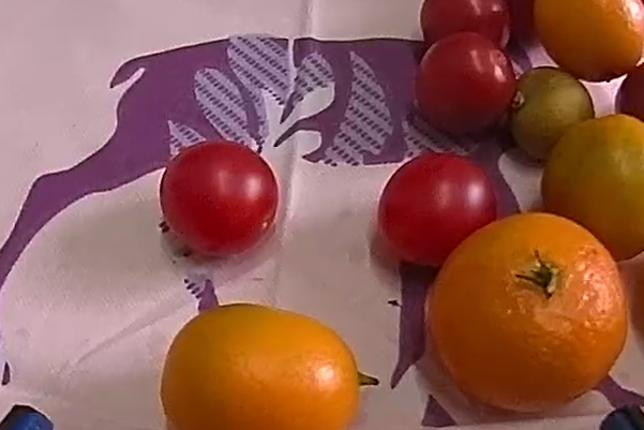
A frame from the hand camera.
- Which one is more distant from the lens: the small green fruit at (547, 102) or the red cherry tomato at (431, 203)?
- Farther: the small green fruit
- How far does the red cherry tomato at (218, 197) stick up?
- It stands 0.022 m high.
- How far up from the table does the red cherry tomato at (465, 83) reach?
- I'd say 0.026 m.
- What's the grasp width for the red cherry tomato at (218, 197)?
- Maybe 0.029 m.
